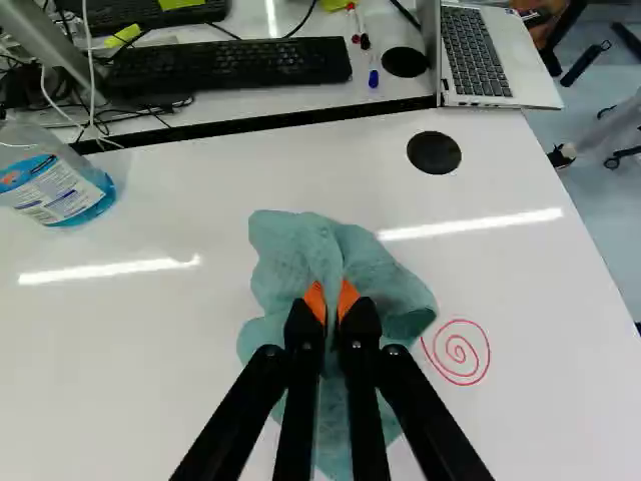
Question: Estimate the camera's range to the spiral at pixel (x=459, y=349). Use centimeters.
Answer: Roughly 29.2 cm from the viewpoint.

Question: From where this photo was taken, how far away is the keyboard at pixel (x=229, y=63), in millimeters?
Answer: Its depth is about 425 mm.

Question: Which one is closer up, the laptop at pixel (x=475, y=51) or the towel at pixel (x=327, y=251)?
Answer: The nearer one is the towel.

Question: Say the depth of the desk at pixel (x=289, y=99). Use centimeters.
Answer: That's 43.3 cm.

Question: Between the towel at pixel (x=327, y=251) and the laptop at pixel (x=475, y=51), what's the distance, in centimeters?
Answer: Around 55.5 cm.

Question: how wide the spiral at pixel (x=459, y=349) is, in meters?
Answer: Maybe 0.079 m.

